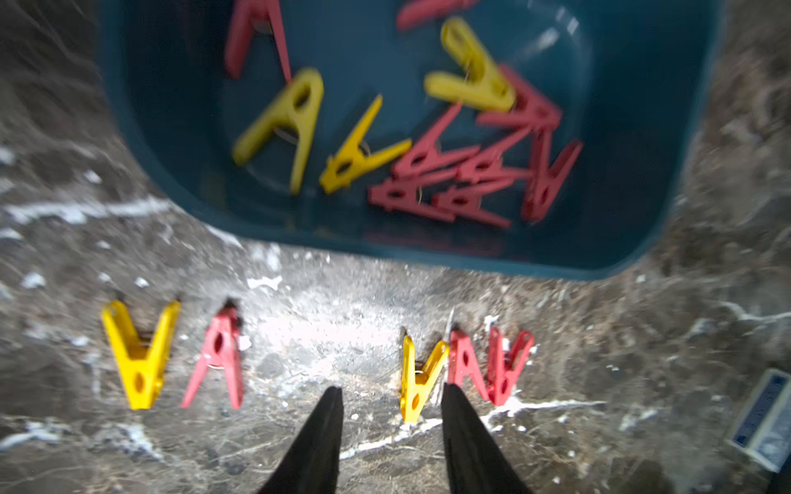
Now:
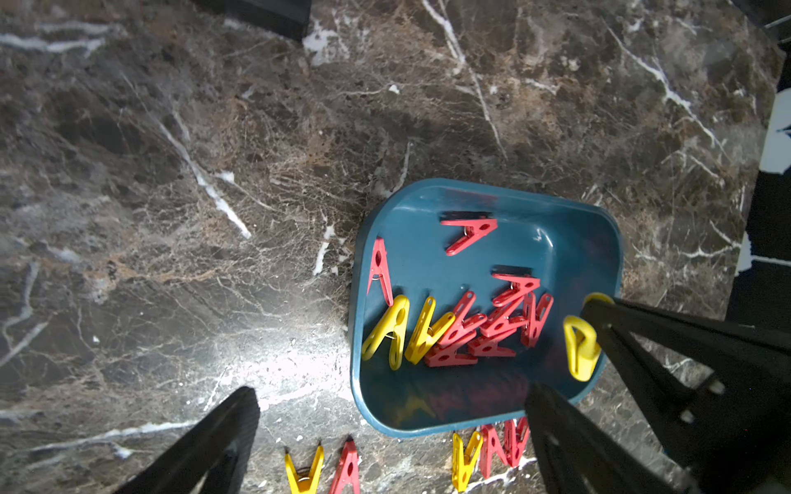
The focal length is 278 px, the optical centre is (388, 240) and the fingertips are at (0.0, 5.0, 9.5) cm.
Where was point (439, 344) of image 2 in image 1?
[392, 170]
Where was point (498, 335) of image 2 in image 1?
[482, 182]
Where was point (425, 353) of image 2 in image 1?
[354, 178]
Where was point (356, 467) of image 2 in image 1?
[233, 347]
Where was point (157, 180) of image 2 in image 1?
out of view
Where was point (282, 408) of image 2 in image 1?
[108, 226]
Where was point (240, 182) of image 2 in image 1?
out of view
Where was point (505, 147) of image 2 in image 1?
out of view
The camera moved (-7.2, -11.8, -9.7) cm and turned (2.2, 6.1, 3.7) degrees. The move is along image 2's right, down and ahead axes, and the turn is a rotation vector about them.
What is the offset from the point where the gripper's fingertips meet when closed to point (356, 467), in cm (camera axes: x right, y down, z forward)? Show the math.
Same point in image 1: (233, 347)
Lens distortion: small
Without the rotation = (233, 347) rotated by (-2.2, -6.1, -3.7) degrees = (197, 379)
Shift in x = 197 - 356 = -159 px
Pixels from centre = 197 - 388 = -191 px
Depth = (focal length * move right - pixels from centre * move ahead) / shift = (278 * (-7.2) - (-191) * (-9.7)) / (-159) = (-2001.6 - 1852.7) / (-159) = -3854.3 / (-159) = 24.2 cm
Right of the camera ≈ -2.8 cm
Down from the camera ≈ 18.6 cm
From the fingertips = (right, down, depth) - fingertips = (-2.8, 18.6, 24.2) - (0.0, 5.0, 9.5) = (-2.8, 13.6, 14.7) cm
Would the fingertips close on that exact spot? no
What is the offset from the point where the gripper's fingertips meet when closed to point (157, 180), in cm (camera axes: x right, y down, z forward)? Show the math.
Same point in image 1: out of view, so can't triangulate
Estimated depth ≈ 17.9 cm
Right of the camera ≈ -14.9 cm
Down from the camera ≈ -3.6 cm
From the fingertips = (right, down, depth) - fingertips = (-14.9, -3.6, 17.9) - (0.0, 5.0, 9.5) = (-14.9, -8.6, 8.4) cm
Would the fingertips close on that exact spot? no
